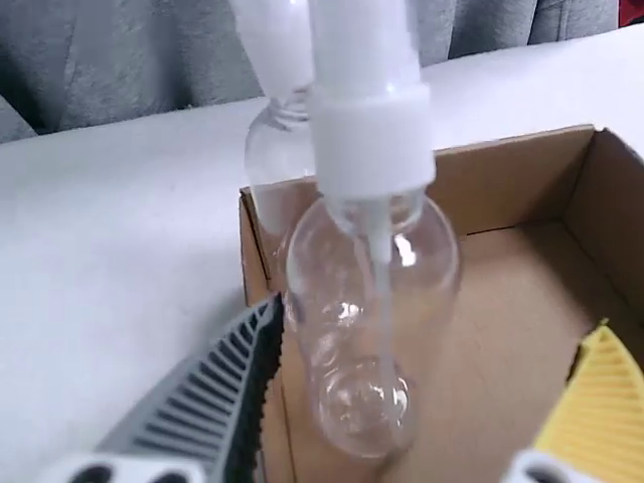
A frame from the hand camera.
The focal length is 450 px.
what depth is the spot at pixel (480, 355) at
Answer:
It's 19 centimetres away.
What's the 3D distance the spot at pixel (480, 355) to the spot at pixel (100, 388)?
Answer:
About 17 centimetres, straight-line.
Next: depth of the spot at pixel (141, 206) minus depth of the spot at pixel (578, 270).
Answer:
I'd say 8 centimetres.
How much farther away does the spot at pixel (155, 101) sit than the spot at pixel (210, 414)?
Answer:
Around 26 centimetres, I think.
Guess how far the spot at pixel (186, 75) is from the lens.
Answer:
33 centimetres.
Tell me the distance between the camera and the spot at pixel (100, 388).
Answer:
Approximately 20 centimetres.
